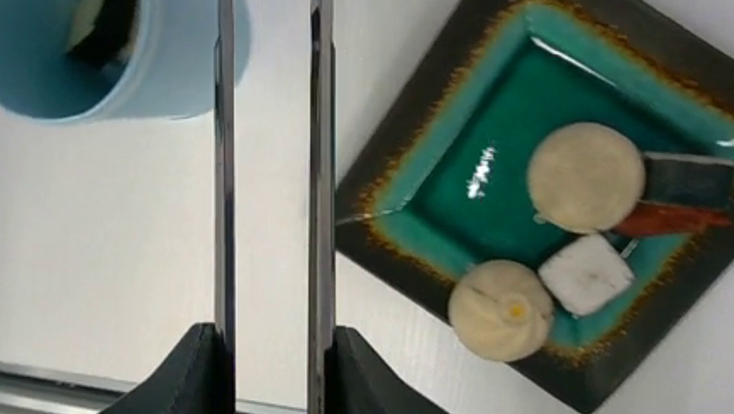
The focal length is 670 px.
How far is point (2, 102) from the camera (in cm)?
30.0
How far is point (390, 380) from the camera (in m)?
0.10
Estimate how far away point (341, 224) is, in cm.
40.9
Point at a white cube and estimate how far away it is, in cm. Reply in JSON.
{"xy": [587, 274], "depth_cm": 37.3}
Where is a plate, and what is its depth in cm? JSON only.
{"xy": [544, 48], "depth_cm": 37.3}
